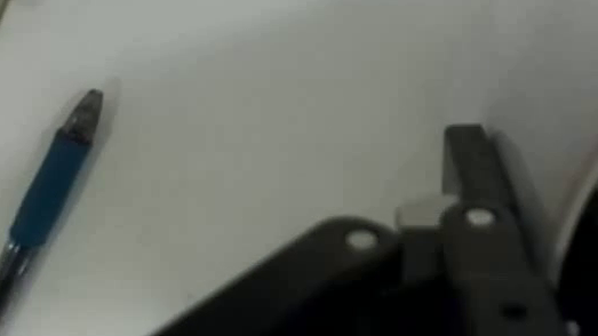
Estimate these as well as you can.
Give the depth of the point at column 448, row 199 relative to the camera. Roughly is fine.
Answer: around 14 cm
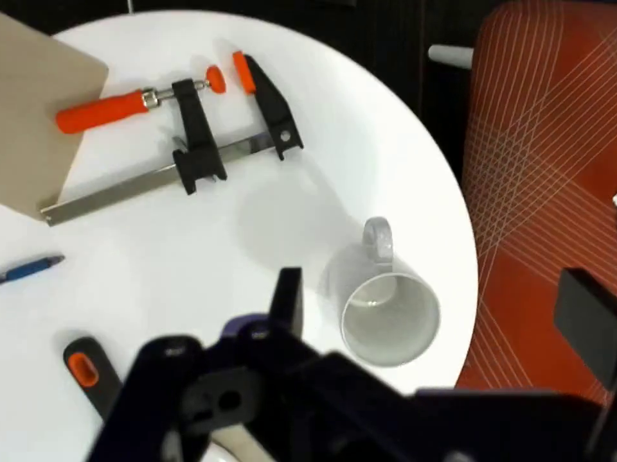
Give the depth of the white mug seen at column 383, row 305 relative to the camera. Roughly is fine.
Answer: around 53 cm
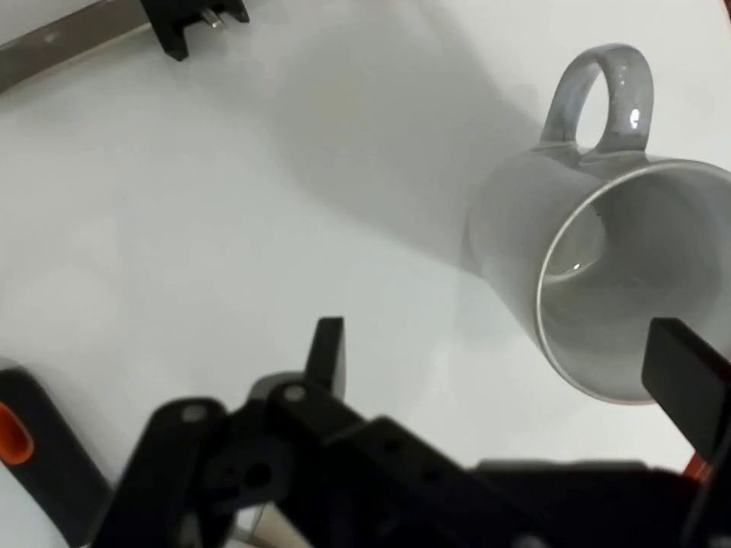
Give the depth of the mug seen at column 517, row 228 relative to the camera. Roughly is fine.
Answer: around 23 cm
